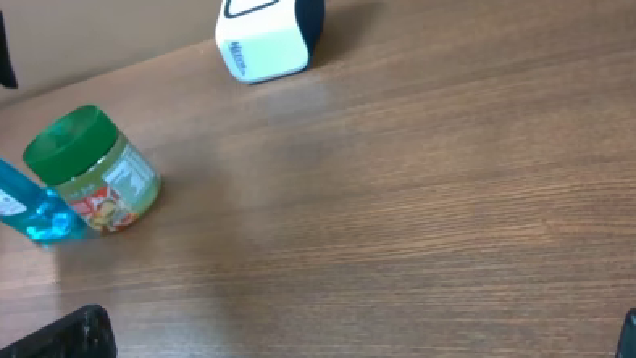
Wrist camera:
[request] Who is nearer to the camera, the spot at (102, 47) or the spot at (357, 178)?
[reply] That would be the spot at (357, 178).
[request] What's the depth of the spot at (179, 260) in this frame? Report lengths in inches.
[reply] Approximately 14.7 inches.
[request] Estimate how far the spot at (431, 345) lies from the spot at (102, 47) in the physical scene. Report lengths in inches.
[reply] approx 26.7 inches
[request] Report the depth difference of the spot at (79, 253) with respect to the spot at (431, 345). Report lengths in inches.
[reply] Looks like 7.8 inches.
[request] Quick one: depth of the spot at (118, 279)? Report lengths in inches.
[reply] Close to 15.3 inches.
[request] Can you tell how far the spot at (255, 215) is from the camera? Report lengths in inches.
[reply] It's about 14.6 inches away.
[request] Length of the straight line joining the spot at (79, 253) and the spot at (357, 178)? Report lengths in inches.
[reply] Looks like 9.5 inches.
